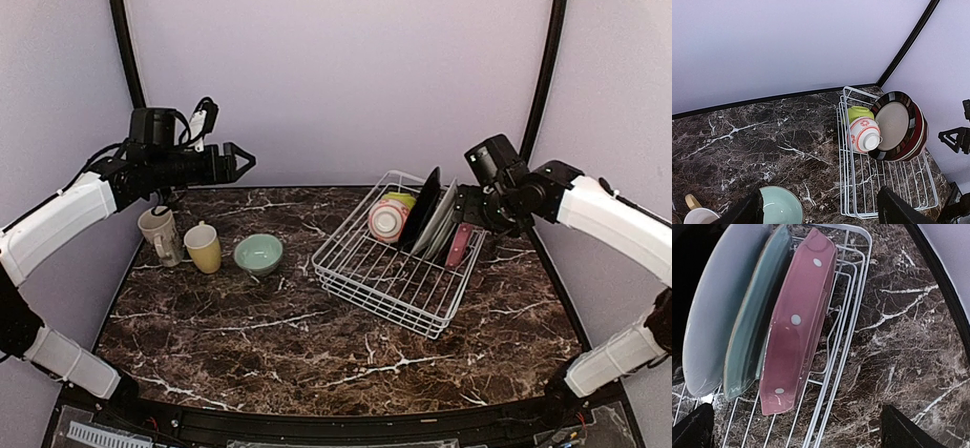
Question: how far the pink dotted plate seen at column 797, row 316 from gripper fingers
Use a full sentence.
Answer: The distance separating the pink dotted plate seen at column 797, row 316 from the fingertips is 65 mm.

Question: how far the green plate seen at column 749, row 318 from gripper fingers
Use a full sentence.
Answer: The distance separating the green plate seen at column 749, row 318 from the fingertips is 75 mm.

